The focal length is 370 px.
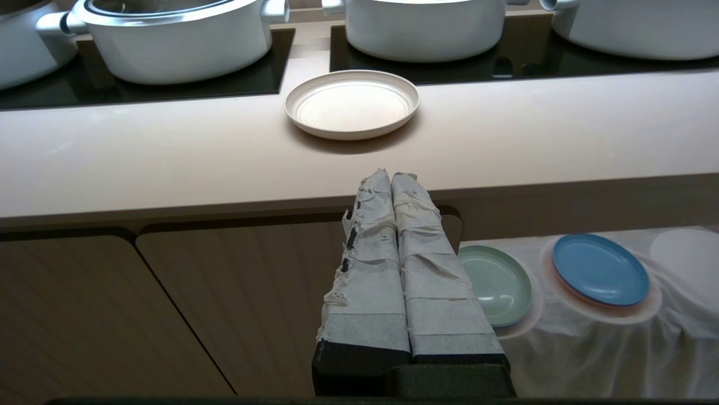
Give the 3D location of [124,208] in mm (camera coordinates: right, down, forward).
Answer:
(-273, -1, 417)

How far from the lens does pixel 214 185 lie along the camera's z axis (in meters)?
0.441

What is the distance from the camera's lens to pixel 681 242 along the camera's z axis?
870 millimetres

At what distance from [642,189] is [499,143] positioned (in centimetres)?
17.4

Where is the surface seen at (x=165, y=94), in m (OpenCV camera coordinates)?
(-0.343, -0.201, 0.634)

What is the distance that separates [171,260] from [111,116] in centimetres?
29.6

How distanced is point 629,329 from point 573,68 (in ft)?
1.728

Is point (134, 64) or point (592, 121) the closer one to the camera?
point (592, 121)

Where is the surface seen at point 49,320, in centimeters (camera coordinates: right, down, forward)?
(-47.5, 17.0, 55.0)

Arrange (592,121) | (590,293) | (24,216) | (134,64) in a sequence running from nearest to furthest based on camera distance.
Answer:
(24,216), (592,121), (134,64), (590,293)

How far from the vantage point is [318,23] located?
872mm

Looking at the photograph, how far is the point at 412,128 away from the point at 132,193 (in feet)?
1.223

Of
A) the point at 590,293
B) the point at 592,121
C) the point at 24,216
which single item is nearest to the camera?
the point at 24,216

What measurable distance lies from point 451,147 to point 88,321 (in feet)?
1.978

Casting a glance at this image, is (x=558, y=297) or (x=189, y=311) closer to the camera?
(x=189, y=311)

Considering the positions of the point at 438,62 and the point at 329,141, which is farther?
the point at 438,62

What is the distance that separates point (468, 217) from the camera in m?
0.449

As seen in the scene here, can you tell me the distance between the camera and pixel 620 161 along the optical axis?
1.464 feet

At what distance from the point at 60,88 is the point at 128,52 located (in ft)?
0.630

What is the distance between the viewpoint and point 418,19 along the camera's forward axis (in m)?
0.607

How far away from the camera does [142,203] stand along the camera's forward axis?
0.422 meters

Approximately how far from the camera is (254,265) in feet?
1.564

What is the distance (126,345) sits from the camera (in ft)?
1.995
